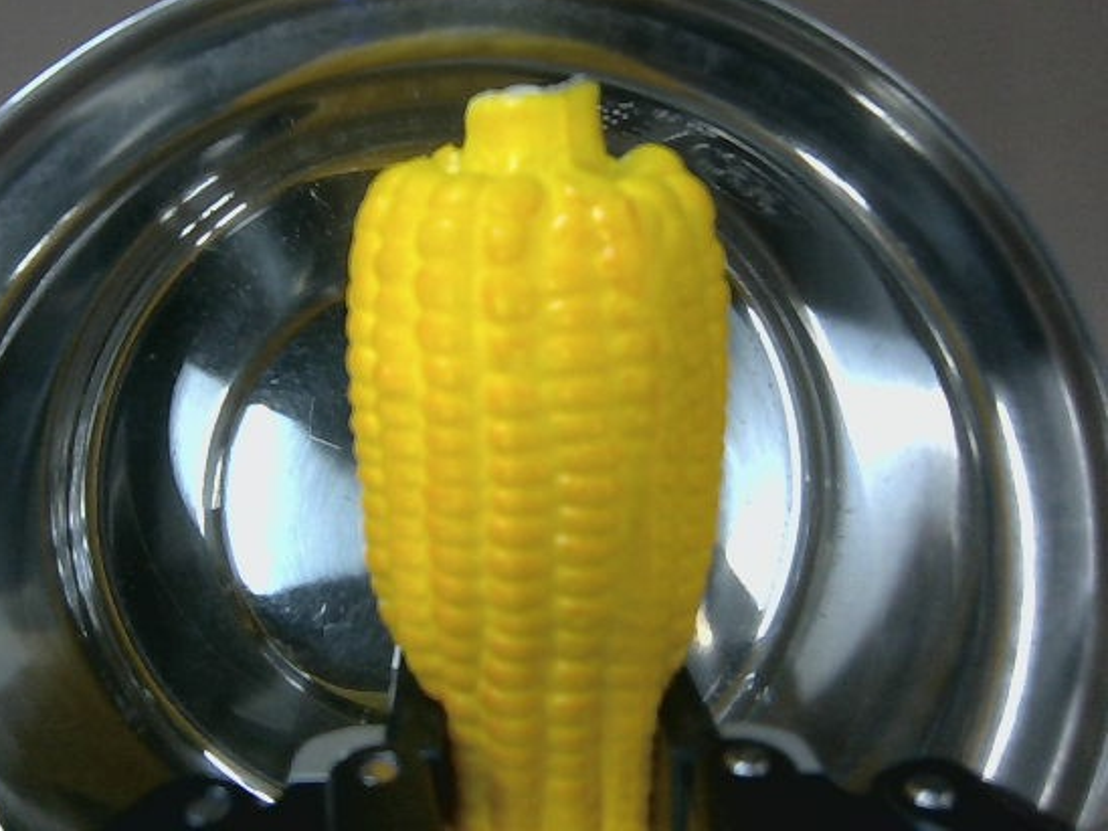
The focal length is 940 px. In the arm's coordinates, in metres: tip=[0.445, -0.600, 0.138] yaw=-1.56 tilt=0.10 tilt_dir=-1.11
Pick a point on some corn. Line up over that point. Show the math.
Corn: at (538, 275)
Where the gripper would land: (535, 686)
Error right in the image ≈ -0.003 m
Error up in the image ≈ 0.070 m
Image right, in the arm's axes = (cos(yaw), sin(yaw)) = (cos(-1.56), sin(-1.56)) = (0.011, -1.000)
Image up, in the arm's axes = (-sin(yaw), cos(yaw)) = (1.000, 0.011)
Move = error right × image right + error up × image up = -0.003 × (0.011, -1.000) + 0.070 × (1.000, 0.011) = (0.070, 0.004) m
Goal = tip + move = (0.445, -0.600) + (0.070, 0.004) = (0.515, -0.596) m
Length of the move = √(0.070² + 0.004²) = 0.070 m
Already lined up (within 0.02 m)? 0.070 ≥ 0.02, so no
